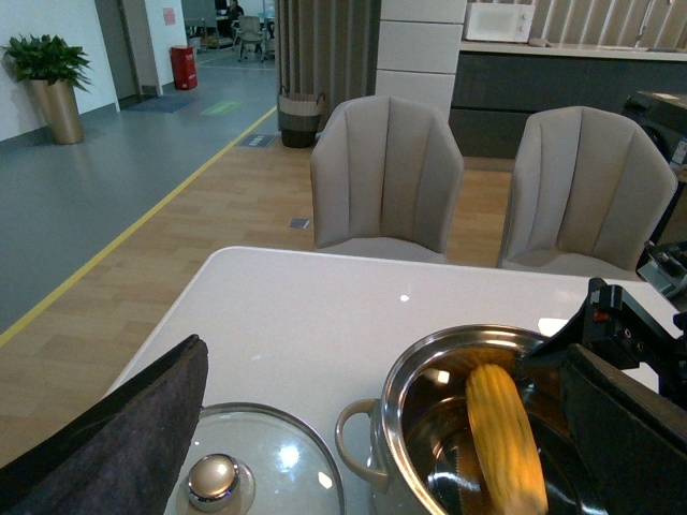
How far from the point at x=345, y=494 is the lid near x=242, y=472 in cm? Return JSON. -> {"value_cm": 10.3}
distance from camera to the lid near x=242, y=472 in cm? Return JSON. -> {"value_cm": 40.8}
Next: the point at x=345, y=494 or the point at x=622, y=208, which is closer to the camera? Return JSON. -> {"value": "point at x=345, y=494"}
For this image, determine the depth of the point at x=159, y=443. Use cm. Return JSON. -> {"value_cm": 7.9}
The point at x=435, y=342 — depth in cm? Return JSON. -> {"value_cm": 41.3}
